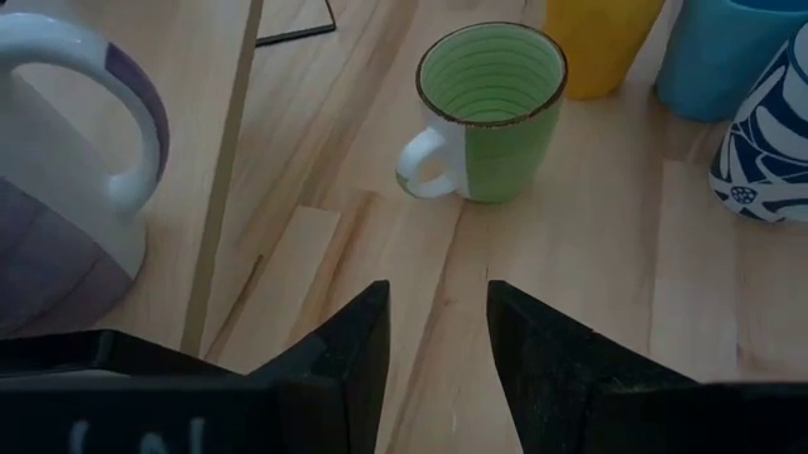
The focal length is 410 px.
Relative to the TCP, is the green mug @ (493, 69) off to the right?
Yes.
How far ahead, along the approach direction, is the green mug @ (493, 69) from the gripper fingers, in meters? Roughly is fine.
0.20 m.
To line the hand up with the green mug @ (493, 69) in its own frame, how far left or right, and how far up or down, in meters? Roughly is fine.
0.05 m right and 0.06 m up.
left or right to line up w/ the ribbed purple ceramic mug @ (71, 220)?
Left.
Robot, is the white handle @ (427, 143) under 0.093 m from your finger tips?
No.
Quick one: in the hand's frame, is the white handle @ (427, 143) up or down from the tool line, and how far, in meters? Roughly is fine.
0.02 m up.
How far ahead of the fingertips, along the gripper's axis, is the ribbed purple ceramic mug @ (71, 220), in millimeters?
14 mm.
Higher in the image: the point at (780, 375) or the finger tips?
The finger tips.
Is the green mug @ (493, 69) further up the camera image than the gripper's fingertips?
Yes.
